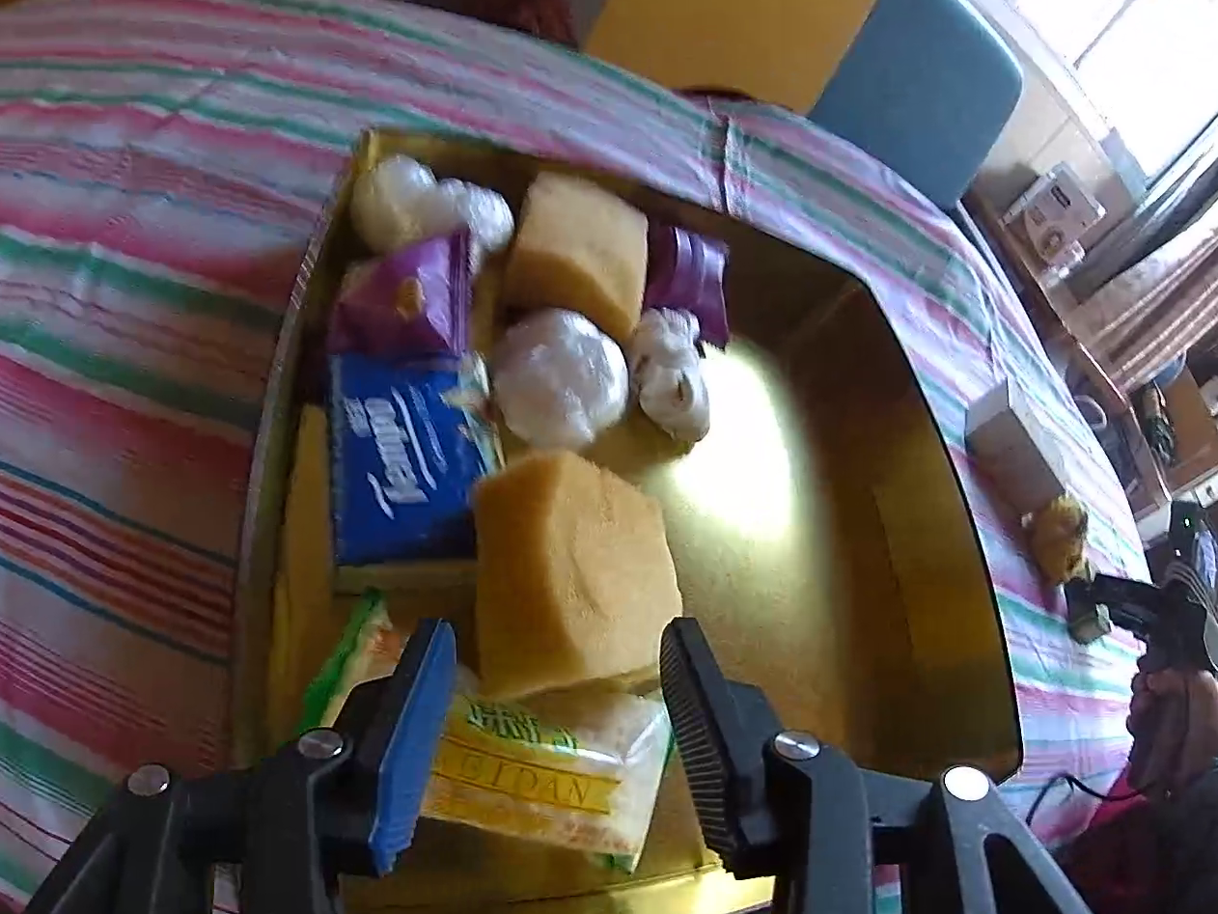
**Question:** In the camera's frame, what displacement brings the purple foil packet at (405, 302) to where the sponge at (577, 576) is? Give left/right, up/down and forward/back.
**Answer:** right 0.05 m, down 0.08 m and back 0.04 m

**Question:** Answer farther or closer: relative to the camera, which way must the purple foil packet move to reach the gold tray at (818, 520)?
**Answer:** farther

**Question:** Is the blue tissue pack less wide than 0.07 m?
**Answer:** yep

